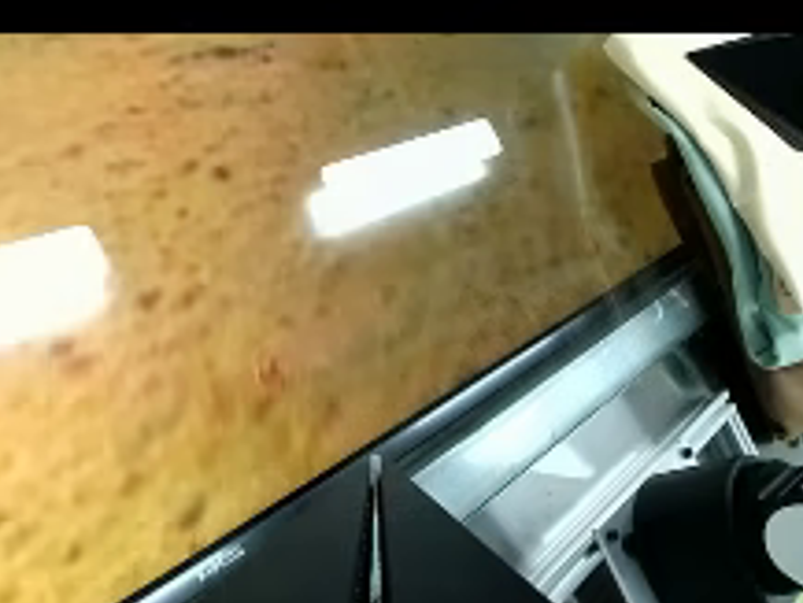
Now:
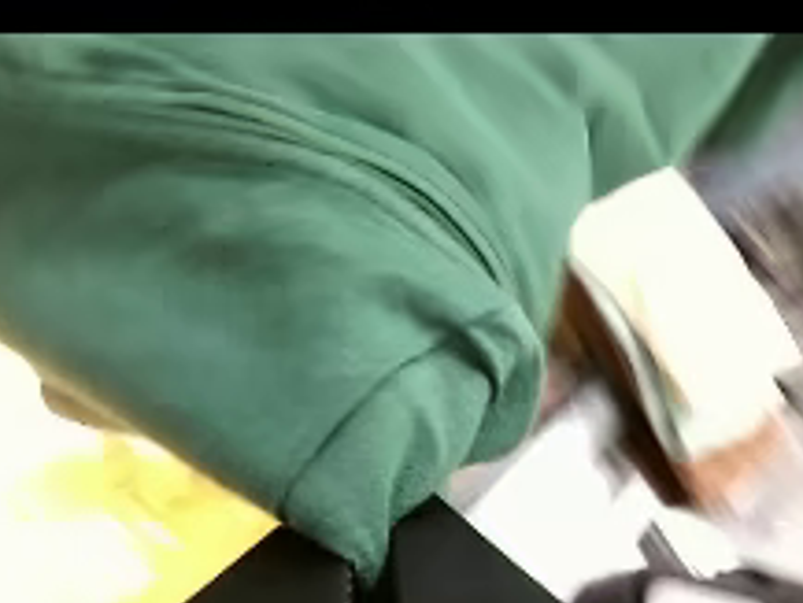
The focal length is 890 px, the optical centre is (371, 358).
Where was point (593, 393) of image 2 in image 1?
[677, 289]
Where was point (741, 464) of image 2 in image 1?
out of view
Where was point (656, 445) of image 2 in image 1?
[740, 362]
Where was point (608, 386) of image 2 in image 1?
[693, 285]
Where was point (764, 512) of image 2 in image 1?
out of view
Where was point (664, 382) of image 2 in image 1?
[764, 283]
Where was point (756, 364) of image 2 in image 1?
out of view
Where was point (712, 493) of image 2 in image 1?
[800, 425]
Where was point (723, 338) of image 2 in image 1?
out of view
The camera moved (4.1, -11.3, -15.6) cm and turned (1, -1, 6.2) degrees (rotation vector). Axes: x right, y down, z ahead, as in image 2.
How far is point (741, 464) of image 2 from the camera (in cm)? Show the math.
Match in image 1: out of view, so can't triangulate
Depth by eye ≈ 95.3 cm
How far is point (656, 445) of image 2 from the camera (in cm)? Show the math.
Match in image 1: (740, 362)
Lens distortion: small
Without the rotation = (740, 362) rotated by (-1, 1, -6.2) degrees = (757, 337)
Parallax in y = 337 - 445 = -108 px
Pixels from centre = 337 - 358 = -21 px
Depth = (focal length * move down - pixels from centre * move ahead) / parallax = (890 * (-11.3) - (-21) * (-15.6)) / (-108) = (-10057 - 327.6) / (-108) = -10384.6 / (-108) = 96.2 cm
